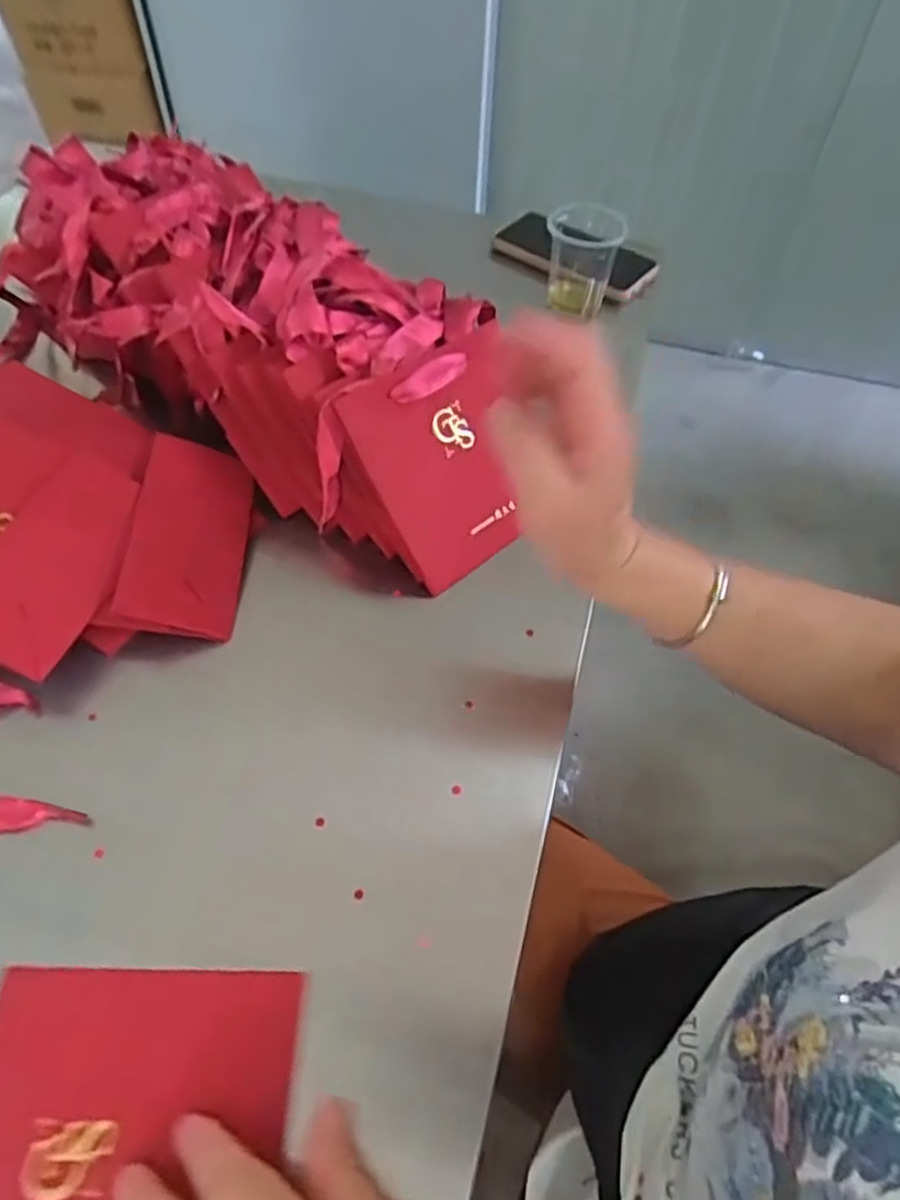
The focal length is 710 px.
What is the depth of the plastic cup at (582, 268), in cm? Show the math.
Endpoints: (587, 202), (587, 320)
Real span ≈ 11.1 cm
Span in pixels = 320 - 202 = 118 px
Distance from the camera = focal length · real span / span in pixels = 710 · 11.1 / 118 = 66.8 cm
